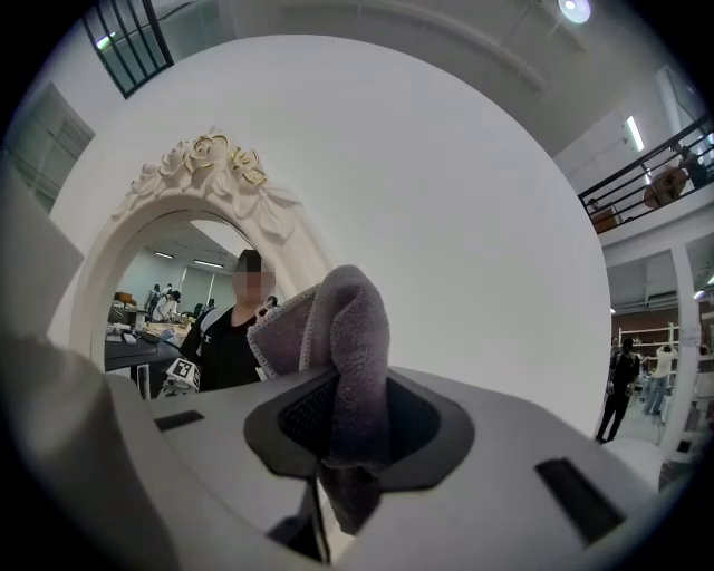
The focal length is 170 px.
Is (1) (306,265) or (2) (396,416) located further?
(1) (306,265)

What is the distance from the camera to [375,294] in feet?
0.317

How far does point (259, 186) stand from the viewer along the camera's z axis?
11.4cm

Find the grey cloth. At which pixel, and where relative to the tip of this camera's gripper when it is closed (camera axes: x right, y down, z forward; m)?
(348, 325), offset (0.001, -0.030, -0.015)

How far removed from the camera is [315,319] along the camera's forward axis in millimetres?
100

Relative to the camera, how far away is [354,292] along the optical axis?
97 millimetres

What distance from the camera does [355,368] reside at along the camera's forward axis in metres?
0.083

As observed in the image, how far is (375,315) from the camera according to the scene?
9.4 centimetres

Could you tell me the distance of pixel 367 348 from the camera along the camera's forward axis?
0.284 feet

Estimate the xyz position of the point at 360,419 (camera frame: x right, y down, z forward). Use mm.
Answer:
(1, 75, 78)

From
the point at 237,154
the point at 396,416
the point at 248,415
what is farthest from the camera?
the point at 237,154

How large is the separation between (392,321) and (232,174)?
0.595 feet

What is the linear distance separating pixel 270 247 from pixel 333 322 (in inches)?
2.80

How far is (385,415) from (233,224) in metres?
0.175

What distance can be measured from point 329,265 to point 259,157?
0.423ft

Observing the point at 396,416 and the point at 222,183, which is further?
the point at 222,183

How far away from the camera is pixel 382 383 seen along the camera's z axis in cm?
8.3

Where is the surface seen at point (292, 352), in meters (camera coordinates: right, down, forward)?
(-0.047, 0.048, 0.108)
